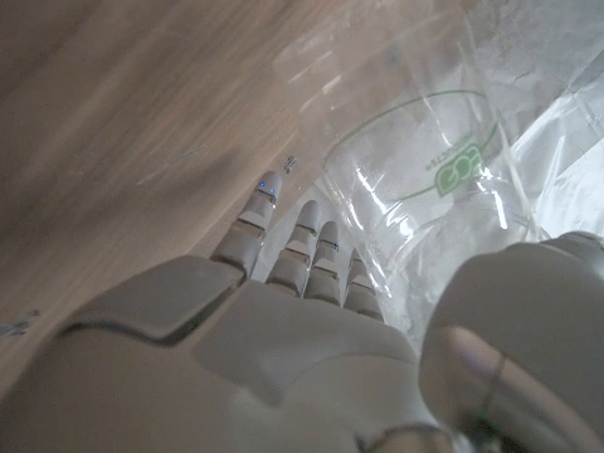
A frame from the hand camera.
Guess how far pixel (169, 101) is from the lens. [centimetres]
About 12.1 centimetres

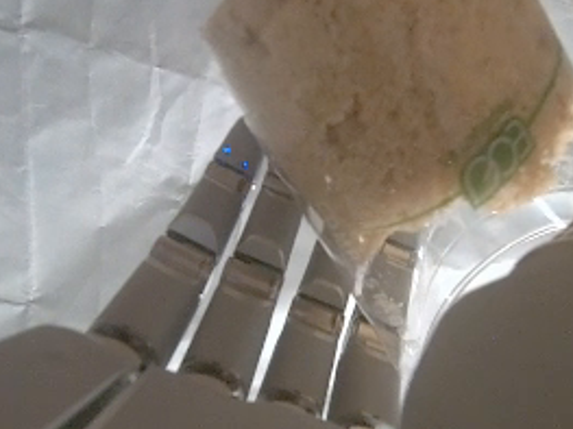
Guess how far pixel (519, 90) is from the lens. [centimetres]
About 9.4 centimetres

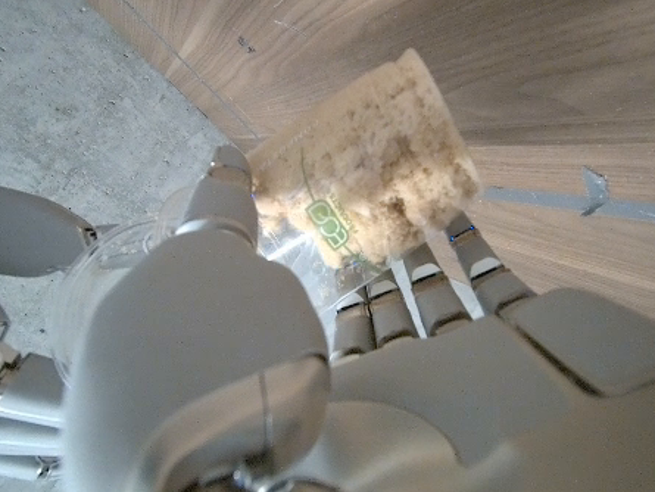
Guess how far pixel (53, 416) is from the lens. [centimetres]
About 13.9 centimetres

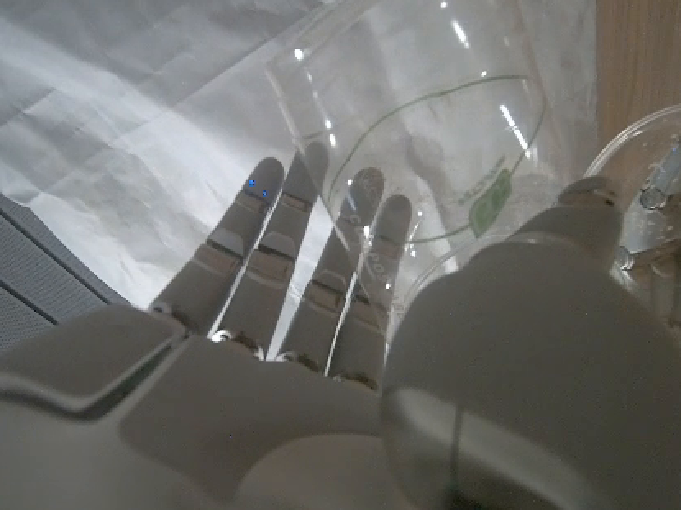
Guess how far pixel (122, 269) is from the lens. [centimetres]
About 63.9 centimetres

